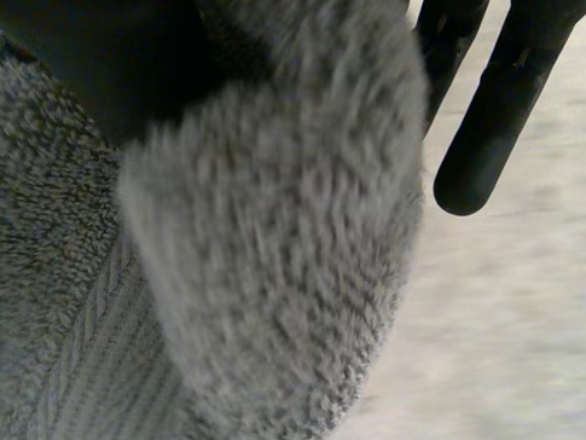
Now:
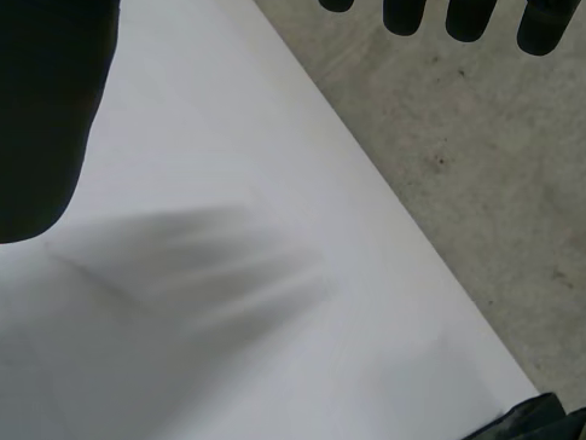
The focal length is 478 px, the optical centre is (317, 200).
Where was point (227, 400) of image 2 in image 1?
out of view
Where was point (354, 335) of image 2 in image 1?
out of view
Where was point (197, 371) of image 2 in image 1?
out of view
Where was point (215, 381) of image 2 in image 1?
out of view
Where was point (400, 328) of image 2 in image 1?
out of view
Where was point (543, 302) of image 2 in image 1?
out of view
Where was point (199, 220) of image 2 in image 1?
out of view
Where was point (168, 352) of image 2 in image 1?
out of view
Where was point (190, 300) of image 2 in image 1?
out of view
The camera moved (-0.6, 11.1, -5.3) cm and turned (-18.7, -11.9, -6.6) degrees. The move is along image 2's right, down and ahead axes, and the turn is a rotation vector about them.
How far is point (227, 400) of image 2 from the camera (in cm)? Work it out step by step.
Same point in image 1: out of view, so can't triangulate
Depth ≈ 21.1 cm
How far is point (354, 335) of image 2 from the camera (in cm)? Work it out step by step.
Same point in image 1: out of view, so can't triangulate
Depth ≈ 32.9 cm
